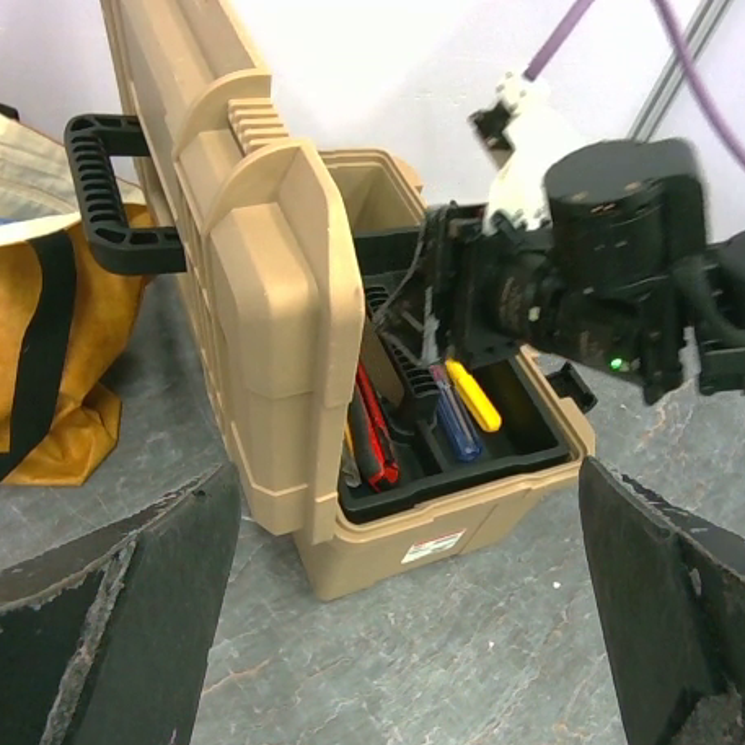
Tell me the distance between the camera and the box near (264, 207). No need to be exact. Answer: 26 centimeters
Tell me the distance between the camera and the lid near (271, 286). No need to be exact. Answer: 23 centimeters
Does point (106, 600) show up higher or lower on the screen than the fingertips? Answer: lower
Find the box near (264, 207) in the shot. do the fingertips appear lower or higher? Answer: lower
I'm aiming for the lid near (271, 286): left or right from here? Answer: left
